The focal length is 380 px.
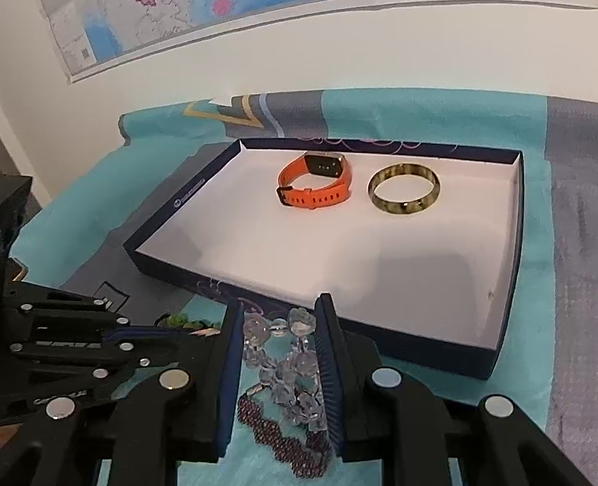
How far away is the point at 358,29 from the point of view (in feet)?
1.164

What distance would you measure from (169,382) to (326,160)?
29.3 centimetres

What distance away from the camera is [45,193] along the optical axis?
129.1 cm

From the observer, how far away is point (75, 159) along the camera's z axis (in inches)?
36.55

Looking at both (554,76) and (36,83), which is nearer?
(554,76)

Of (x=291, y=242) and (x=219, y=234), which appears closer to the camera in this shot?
(x=291, y=242)

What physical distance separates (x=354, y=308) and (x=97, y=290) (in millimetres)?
241

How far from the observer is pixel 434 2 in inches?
11.60

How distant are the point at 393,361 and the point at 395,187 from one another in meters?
0.169

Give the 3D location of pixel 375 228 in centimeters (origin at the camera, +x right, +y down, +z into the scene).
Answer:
(6.0, -1.1, 28.8)

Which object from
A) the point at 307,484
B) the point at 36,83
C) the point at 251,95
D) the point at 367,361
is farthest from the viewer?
the point at 36,83

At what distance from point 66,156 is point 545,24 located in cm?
117.0

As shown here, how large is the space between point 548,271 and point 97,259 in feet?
1.341

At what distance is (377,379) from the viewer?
81 mm

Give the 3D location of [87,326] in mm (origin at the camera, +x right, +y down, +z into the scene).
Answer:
(-128, 54, 198)

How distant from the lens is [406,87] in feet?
1.229

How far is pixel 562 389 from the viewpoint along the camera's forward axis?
6.05 inches

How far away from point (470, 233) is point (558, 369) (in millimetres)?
123

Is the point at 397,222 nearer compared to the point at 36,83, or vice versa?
the point at 397,222

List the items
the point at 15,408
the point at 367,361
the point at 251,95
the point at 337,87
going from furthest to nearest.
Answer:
1. the point at 251,95
2. the point at 337,87
3. the point at 15,408
4. the point at 367,361

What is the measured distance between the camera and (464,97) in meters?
0.337

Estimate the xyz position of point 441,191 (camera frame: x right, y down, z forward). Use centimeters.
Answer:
(12.1, -4.2, 29.8)

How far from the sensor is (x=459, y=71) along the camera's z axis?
332mm
